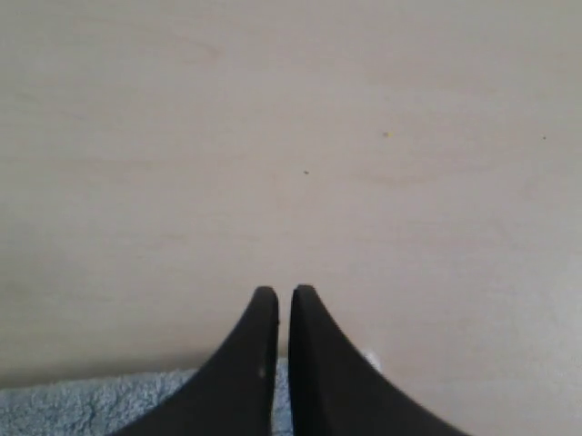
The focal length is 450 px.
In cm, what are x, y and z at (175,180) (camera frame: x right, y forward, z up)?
(-4.0, 15.6, 0.7)

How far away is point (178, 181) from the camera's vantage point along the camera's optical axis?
0.156 metres

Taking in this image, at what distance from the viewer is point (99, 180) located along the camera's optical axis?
0.491 ft

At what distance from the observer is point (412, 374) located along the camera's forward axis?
0.167 meters

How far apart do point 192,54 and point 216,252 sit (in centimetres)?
7.4

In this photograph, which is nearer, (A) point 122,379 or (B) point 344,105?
(A) point 122,379

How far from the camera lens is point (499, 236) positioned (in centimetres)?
18.7

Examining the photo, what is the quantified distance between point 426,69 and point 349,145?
0.051m

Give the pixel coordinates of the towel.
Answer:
[83, 403]

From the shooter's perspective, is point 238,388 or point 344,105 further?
point 344,105

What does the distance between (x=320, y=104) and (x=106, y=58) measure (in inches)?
3.11

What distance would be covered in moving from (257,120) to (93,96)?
0.057 metres

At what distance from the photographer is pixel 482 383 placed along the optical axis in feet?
0.571

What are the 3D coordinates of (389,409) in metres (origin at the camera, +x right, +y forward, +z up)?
(0.015, 0.066, -0.030)

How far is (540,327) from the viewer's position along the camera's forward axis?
0.607ft

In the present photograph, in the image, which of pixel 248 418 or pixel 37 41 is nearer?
pixel 248 418

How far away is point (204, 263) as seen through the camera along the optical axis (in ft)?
0.505

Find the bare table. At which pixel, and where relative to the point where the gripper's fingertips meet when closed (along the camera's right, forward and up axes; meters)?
[291,136], offset (0.001, 0.050, 0.056)

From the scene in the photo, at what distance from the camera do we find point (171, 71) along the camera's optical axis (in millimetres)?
163
